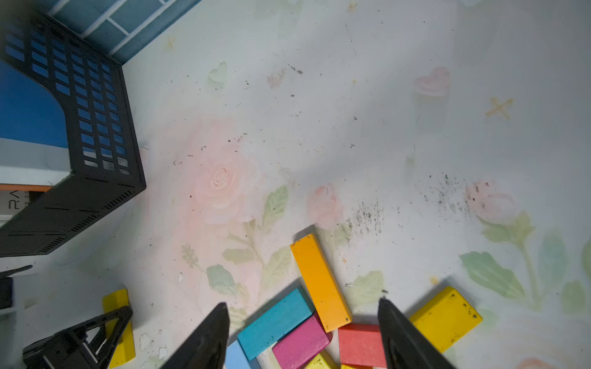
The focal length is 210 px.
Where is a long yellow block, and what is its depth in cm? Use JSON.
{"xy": [333, 310], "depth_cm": 21.2}
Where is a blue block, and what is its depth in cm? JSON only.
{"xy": [290, 311], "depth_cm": 22.5}
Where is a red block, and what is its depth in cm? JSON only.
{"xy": [360, 337], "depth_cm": 20.2}
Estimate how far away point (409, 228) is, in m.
0.21
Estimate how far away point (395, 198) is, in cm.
22.4
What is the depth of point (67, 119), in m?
0.27
